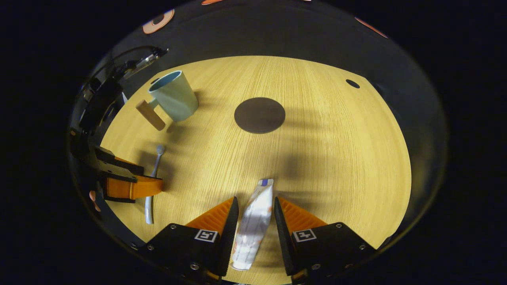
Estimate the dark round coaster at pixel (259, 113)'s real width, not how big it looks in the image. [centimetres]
about 8.7 centimetres
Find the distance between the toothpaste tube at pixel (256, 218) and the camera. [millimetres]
about 116 millimetres
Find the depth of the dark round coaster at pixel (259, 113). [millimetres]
about 211 millimetres
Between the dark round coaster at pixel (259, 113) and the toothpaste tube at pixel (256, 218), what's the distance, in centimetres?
about 17.9 centimetres
